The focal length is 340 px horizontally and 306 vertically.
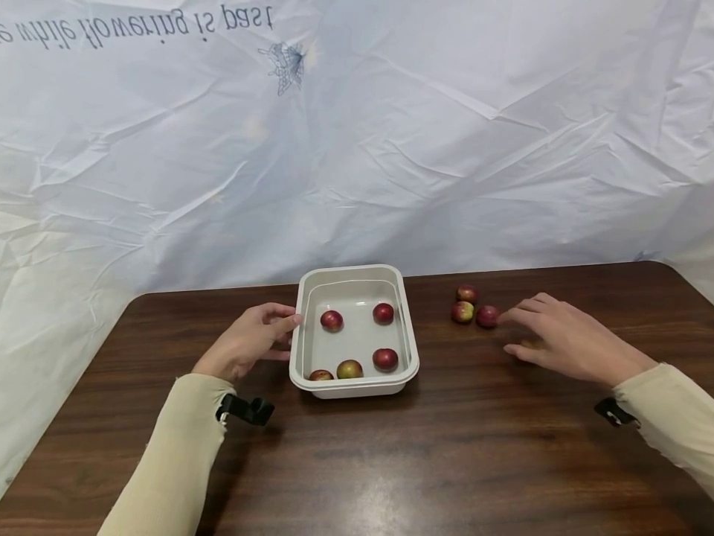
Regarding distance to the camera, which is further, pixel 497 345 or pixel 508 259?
pixel 508 259

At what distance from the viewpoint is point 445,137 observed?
1.344 ft

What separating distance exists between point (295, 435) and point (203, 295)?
1.272ft

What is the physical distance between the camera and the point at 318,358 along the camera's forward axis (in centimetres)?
51.0

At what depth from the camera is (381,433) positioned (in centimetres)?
43.4

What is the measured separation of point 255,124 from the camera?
40.3 cm

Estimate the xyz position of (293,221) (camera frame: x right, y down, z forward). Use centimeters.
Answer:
(-10.2, -8.3, 55.7)

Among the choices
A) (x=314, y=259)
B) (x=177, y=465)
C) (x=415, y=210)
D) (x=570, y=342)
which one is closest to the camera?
(x=177, y=465)

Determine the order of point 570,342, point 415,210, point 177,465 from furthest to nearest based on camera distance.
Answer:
1. point 415,210
2. point 570,342
3. point 177,465

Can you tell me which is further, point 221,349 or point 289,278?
point 289,278

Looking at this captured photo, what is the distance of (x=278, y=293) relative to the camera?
2.500ft

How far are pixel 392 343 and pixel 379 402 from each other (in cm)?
10.1

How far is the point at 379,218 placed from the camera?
519 mm

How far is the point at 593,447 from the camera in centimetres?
40.1

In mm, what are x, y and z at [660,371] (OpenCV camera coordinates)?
(284, 107, 318)

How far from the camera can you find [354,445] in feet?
1.396

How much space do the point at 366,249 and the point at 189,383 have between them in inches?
13.10

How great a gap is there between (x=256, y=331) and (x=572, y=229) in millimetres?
494

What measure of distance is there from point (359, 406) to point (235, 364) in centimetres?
18.0

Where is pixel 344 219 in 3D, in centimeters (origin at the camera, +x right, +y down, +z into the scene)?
(-1.9, -8.3, 53.0)

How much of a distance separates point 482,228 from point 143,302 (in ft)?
2.091

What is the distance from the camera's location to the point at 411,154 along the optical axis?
439mm

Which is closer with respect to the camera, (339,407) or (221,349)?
(221,349)
